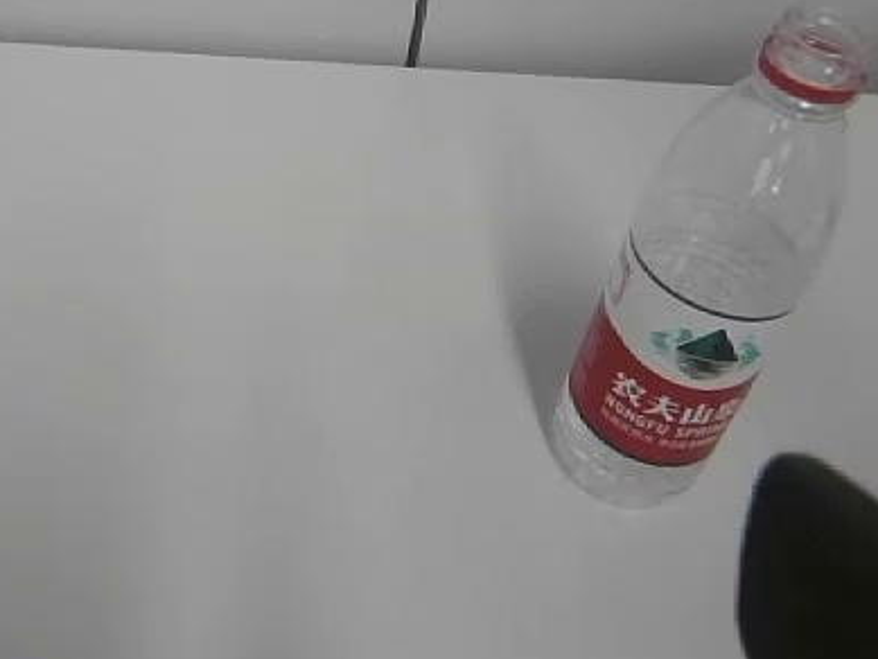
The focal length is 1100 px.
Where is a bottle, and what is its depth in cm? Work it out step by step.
Position in the image: (730, 235)
Edges: (637, 216), (798, 297)
Apparent size = sqrt((798 - 637)**2 + (297 - 216)**2) = 180 px
Actual size ~ 5.2 cm
Depth = focal length * actual size / apparent size = 1100 * 5.2 / 180 = 31.8 cm
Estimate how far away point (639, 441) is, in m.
0.384
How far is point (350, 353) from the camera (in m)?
0.467
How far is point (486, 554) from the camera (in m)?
0.401
